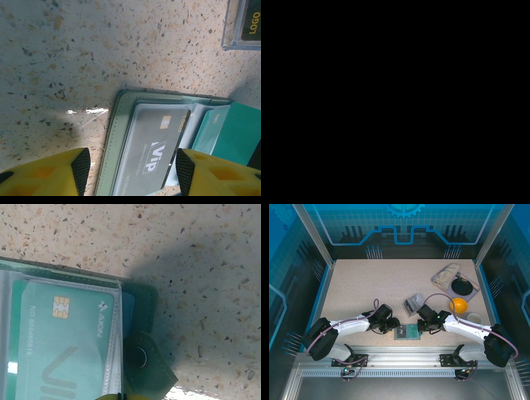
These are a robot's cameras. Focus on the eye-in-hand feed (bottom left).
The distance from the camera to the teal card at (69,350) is 14 centimeters.
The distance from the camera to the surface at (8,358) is 15 centimeters.
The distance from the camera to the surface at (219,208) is 12 centimeters.
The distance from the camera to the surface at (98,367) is 14 centimeters.
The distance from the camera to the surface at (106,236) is 14 centimeters.
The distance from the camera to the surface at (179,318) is 13 centimeters.
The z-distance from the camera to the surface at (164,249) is 13 centimeters.
